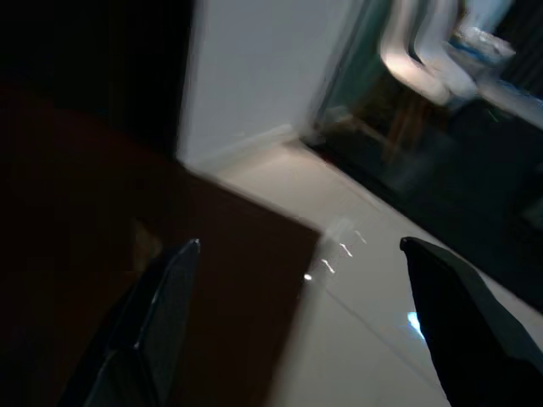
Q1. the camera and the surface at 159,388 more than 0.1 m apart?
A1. no

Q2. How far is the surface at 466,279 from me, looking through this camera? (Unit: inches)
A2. 3 in

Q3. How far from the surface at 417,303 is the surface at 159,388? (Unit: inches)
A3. 3 in

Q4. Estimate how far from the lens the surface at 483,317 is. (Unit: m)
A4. 0.07 m

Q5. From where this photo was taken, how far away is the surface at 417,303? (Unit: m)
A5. 0.10 m

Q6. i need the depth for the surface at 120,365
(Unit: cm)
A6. 7 cm

